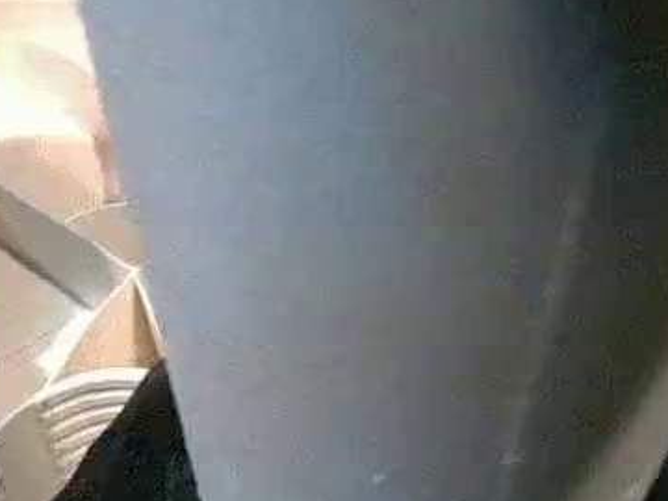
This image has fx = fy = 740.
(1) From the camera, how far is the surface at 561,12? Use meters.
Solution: The depth is 0.036 meters.
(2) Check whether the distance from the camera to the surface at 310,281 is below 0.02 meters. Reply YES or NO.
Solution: NO
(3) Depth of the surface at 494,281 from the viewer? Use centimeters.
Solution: About 4.5 centimeters from the camera.
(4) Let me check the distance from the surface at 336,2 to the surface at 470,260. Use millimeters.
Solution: Close to 17 millimeters.
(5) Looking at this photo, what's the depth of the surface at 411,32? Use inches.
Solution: Roughly 1.5 inches from the viewpoint.
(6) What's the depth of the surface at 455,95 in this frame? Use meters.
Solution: The surface at 455,95 sits about 0.038 meters away.
